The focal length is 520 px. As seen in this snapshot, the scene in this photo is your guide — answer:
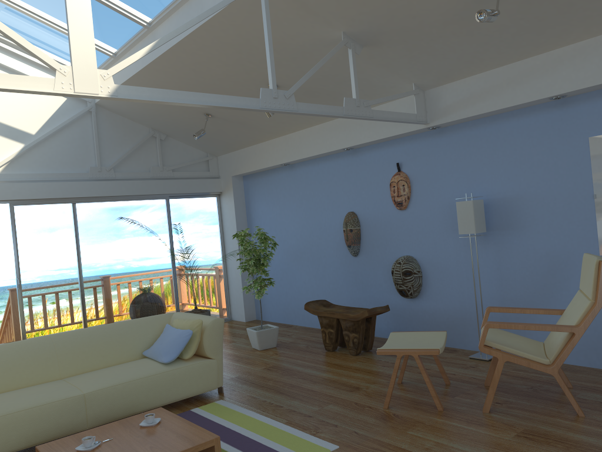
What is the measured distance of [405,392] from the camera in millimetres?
4069

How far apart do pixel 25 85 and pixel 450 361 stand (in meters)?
4.00

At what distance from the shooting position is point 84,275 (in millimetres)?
6772

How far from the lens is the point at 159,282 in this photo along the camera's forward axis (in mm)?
7410

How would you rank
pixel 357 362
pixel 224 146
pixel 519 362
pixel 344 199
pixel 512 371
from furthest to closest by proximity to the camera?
pixel 224 146
pixel 344 199
pixel 357 362
pixel 512 371
pixel 519 362

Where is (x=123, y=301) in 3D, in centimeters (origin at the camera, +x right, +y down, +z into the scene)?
(-240, 102, 707)

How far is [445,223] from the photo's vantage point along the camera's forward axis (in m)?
5.21

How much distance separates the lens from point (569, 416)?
10.9 feet

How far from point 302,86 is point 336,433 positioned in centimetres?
346

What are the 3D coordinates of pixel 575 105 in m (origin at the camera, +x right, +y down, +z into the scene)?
(2.20, -0.97, 4.18)

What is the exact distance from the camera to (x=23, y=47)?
283 cm

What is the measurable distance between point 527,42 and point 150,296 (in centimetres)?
561

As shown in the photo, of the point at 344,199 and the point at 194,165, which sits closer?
the point at 344,199

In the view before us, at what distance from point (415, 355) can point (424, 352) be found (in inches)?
2.7

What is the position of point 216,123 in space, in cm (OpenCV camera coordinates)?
(-111, -134, 684)

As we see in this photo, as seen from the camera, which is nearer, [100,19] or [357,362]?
[357,362]

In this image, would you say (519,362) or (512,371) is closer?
(519,362)

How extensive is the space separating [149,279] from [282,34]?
4150 mm

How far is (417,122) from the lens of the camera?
16.1 feet

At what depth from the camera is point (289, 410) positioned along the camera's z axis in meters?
3.91

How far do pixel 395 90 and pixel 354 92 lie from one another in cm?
88

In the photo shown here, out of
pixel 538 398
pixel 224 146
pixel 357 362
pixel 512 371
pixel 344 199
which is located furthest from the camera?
pixel 224 146

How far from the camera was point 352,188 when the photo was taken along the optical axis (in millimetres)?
6177
